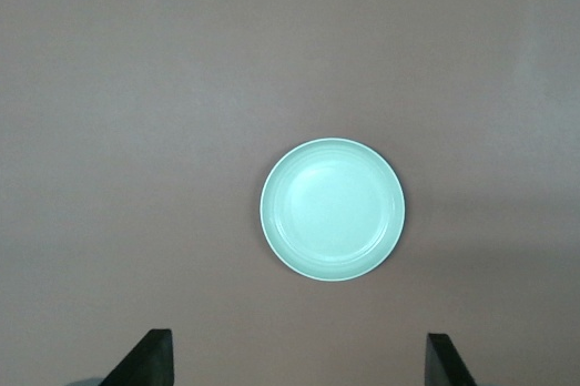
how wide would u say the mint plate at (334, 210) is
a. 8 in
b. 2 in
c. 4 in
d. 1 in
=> a
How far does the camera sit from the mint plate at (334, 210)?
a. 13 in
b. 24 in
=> b
